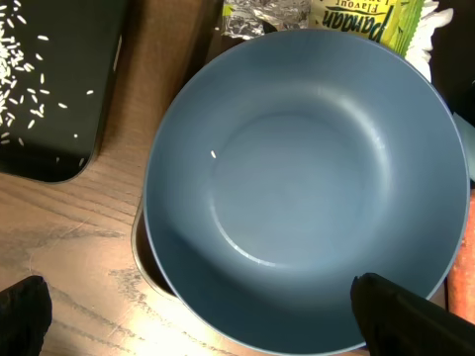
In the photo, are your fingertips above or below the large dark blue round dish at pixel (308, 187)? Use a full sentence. In the photo, the fingertips are below the large dark blue round dish at pixel (308, 187).
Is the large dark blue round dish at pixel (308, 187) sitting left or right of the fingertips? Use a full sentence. Relative to the end effector, the large dark blue round dish at pixel (308, 187) falls on the right.
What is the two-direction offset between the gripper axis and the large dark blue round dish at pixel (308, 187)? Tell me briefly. You'd move 8.2 cm right and 4.0 cm down.
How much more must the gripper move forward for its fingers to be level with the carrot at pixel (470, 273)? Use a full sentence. The forward offset of the carrot at pixel (470, 273) from the gripper's fingertips along the tool axis is 10.7 cm.
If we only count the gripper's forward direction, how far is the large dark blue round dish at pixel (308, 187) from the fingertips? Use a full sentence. Along where the gripper points, the separation between its tips and the large dark blue round dish at pixel (308, 187) is 14.4 cm.
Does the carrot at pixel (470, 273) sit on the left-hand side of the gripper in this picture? no
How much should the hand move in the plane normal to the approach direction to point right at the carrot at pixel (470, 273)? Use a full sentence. It's 19.8 cm right and 9.1 cm down in the gripper's frame.
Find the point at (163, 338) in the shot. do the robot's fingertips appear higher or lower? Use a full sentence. In the shot, the robot's fingertips appear higher than the point at (163, 338).
